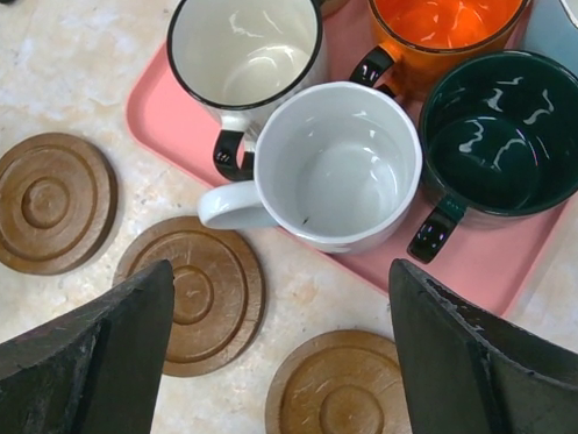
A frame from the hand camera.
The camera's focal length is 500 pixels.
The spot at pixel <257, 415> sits 34 cm from the camera.
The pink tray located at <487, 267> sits 32 cm from the camera.
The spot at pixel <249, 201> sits 28 cm from the camera.
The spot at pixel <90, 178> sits 38 cm from the camera.
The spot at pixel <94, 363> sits 9 cm from the camera.
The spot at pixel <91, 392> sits 9 cm from the camera.
